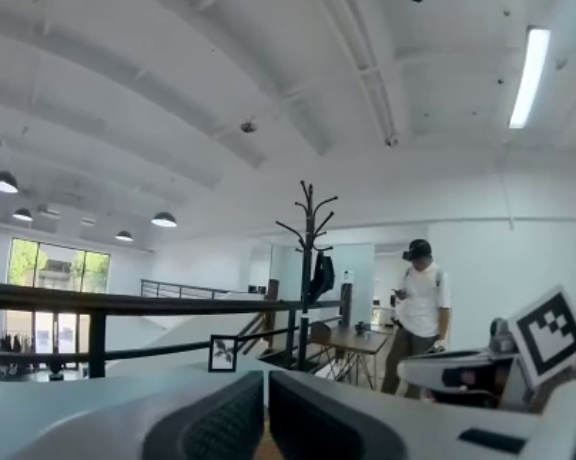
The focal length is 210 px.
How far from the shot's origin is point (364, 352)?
4.123 ft

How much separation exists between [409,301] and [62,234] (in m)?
7.199

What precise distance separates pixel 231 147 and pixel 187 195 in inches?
92.43

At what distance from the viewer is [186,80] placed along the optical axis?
250.6cm

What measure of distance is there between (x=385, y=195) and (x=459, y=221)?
42.68 inches

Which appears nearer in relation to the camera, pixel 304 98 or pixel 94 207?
pixel 304 98

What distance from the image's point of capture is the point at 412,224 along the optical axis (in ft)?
9.446

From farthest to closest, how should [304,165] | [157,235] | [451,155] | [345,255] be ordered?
[157,235] → [345,255] → [304,165] → [451,155]

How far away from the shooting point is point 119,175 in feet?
13.418

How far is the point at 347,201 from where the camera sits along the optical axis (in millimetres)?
3409

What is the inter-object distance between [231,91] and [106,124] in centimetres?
236.0

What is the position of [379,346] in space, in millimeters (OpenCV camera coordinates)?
(686, 819, 1363)

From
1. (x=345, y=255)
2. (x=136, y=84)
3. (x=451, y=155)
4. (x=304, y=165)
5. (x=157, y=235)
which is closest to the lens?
(x=136, y=84)

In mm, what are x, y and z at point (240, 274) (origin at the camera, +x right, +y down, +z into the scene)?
(-1005, 927, 4368)

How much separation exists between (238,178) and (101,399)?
15.749ft

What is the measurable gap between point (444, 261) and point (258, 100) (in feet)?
10.875

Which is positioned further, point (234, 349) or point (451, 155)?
point (451, 155)

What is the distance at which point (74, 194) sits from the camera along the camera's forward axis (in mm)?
3988

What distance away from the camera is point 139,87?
2.372 m

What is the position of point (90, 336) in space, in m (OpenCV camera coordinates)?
(-0.690, 0.357, 0.506)

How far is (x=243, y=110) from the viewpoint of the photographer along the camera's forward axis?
10.209 feet

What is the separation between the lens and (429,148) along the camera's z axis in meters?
2.969

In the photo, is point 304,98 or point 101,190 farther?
point 101,190
